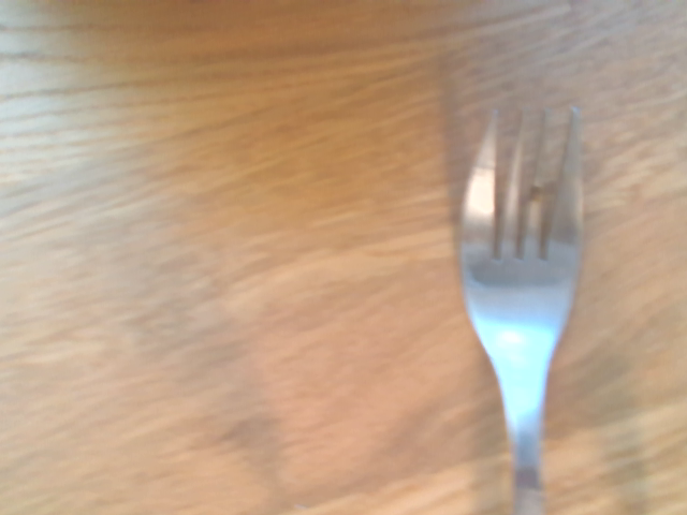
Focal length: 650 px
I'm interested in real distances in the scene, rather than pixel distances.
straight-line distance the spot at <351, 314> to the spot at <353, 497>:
3.9cm
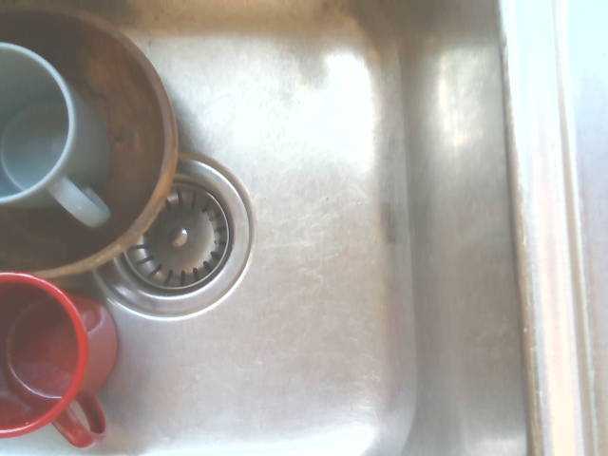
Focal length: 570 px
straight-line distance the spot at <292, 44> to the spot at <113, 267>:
13.6cm
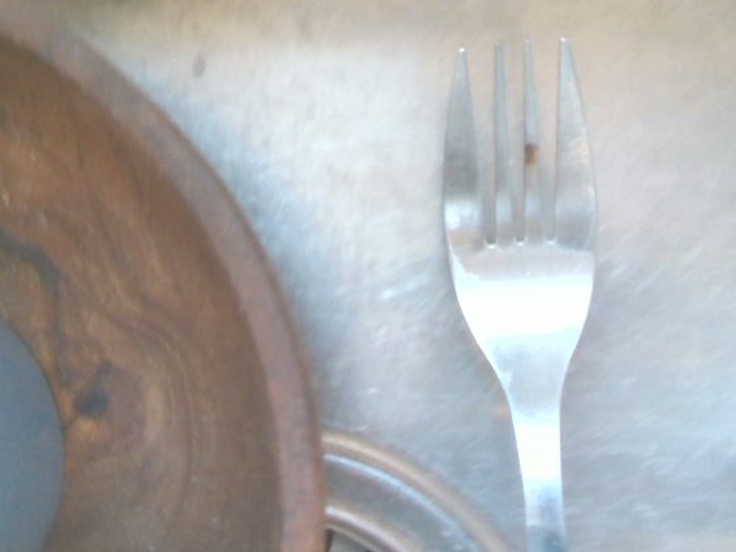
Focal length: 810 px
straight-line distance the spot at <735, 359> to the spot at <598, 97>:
5.0cm
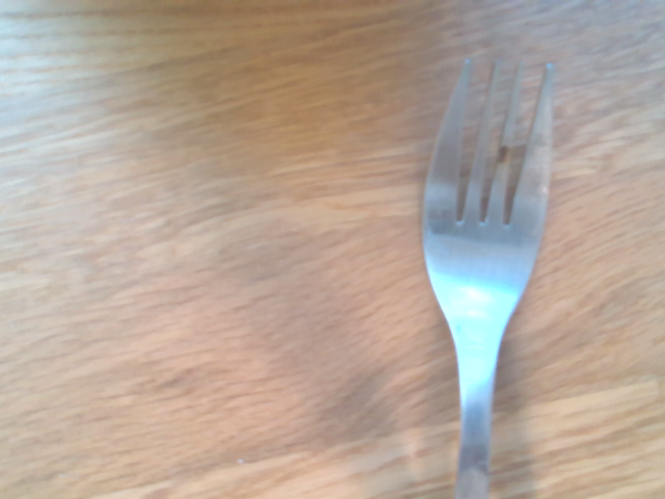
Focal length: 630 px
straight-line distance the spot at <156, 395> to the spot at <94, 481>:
2.2cm
